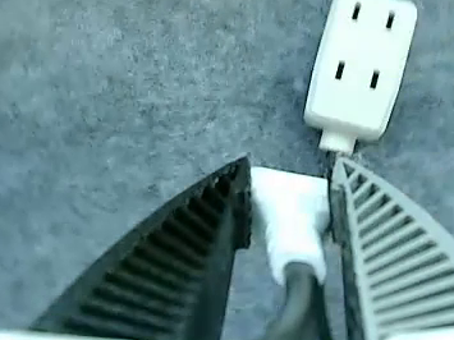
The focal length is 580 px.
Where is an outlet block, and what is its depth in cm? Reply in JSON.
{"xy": [362, 64], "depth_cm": 19.6}
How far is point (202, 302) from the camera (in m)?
0.091
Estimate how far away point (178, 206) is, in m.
0.109
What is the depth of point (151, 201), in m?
0.200
